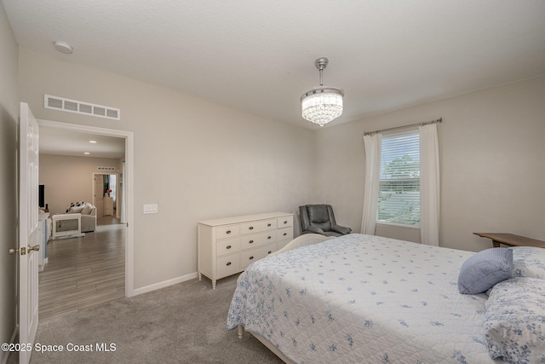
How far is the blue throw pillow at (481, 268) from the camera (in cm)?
144.0
